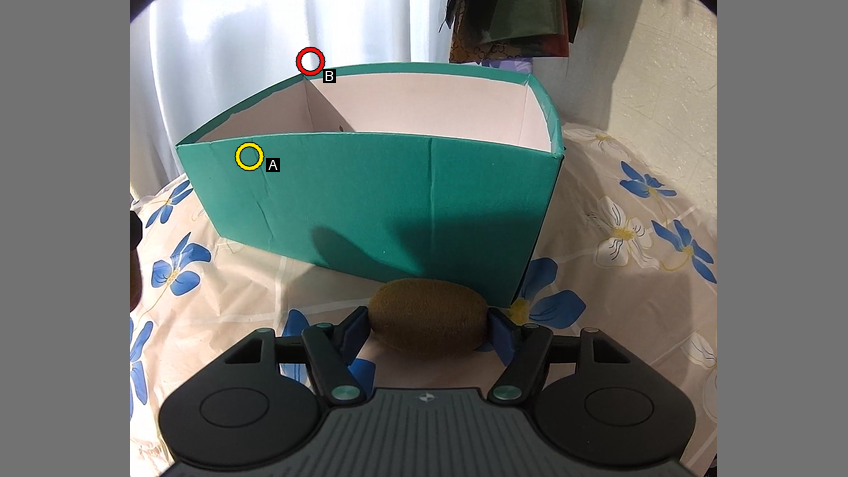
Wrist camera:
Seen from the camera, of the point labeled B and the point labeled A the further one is the point labeled B.
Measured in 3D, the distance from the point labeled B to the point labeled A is 0.385 m.
